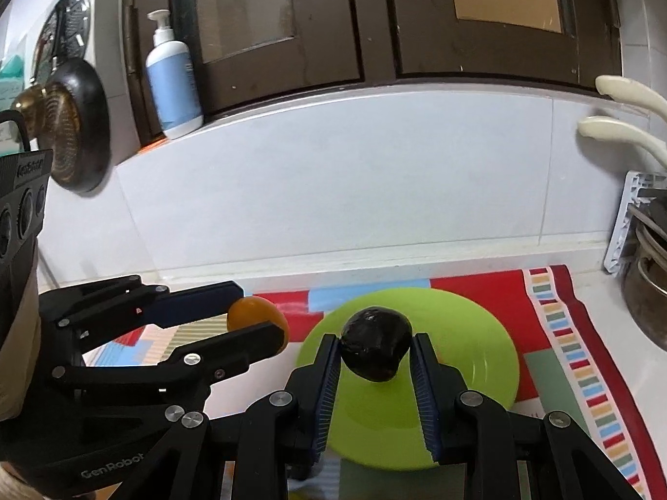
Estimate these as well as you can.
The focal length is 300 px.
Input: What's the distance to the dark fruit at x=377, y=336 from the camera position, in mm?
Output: Somewhere near 110mm.
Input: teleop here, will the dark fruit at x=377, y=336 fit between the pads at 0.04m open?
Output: Yes
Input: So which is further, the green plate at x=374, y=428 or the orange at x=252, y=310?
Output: The green plate is the more distant one.
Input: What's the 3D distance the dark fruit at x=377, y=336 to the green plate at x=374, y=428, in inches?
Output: Roughly 7in.
